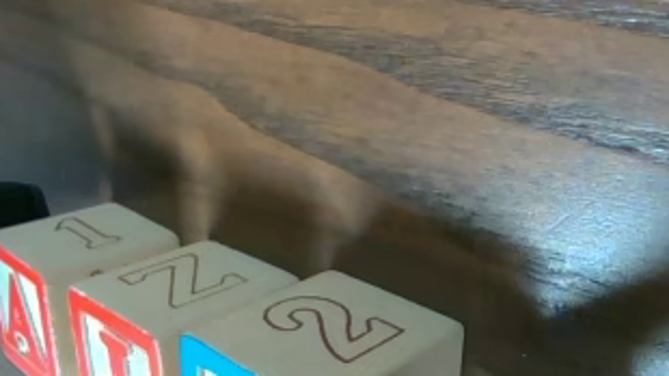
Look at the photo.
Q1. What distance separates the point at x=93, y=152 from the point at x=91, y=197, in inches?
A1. That's roughly 0.5 inches.

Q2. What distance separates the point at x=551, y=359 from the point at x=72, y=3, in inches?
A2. That's roughly 5.2 inches.

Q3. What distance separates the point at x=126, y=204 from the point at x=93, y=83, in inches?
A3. That's roughly 1.1 inches.

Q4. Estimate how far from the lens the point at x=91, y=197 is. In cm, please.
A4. 18.2 centimetres from the camera.

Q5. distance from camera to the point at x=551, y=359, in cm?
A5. That's 9.3 centimetres.

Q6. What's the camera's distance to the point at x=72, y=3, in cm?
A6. The point at x=72, y=3 sits about 16.7 centimetres away.

